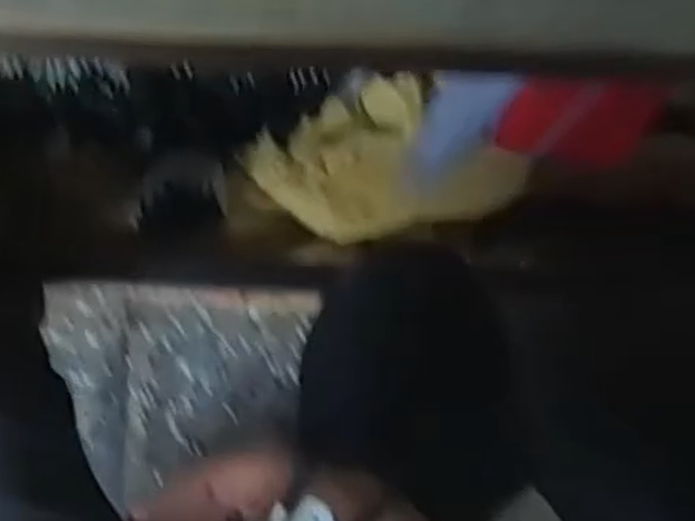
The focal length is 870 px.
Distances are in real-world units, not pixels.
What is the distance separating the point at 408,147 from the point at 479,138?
7.1 centimetres

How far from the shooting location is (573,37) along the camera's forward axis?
1.263 ft

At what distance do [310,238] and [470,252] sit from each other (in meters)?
0.24

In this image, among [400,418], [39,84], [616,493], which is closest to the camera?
[400,418]

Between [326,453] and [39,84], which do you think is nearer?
[326,453]

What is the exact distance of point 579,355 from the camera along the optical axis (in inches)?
48.77

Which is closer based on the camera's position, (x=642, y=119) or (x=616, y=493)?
(x=642, y=119)

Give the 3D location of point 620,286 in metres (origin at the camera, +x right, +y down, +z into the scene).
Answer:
(0.332, 0.032, 1.229)

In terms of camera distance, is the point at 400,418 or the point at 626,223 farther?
the point at 626,223

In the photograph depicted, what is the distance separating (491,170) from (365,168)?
209 millimetres

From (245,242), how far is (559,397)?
46.4 cm

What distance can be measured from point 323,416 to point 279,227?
46.7 cm

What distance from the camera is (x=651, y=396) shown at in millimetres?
1217

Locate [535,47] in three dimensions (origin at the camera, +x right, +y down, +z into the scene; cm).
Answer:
(7.2, -8.8, 38.4)

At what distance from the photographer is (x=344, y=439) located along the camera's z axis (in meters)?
0.66

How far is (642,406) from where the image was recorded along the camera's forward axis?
3.998 feet

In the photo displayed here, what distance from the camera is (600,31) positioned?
389 mm

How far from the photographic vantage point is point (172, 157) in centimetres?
96.8

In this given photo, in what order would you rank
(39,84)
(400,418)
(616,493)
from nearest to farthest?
(400,418), (39,84), (616,493)

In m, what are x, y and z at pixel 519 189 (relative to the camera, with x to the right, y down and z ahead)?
(0.205, -0.092, 1.190)

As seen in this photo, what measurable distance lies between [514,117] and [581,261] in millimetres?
420

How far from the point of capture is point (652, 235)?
1.23 meters

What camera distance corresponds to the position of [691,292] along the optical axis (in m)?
1.22
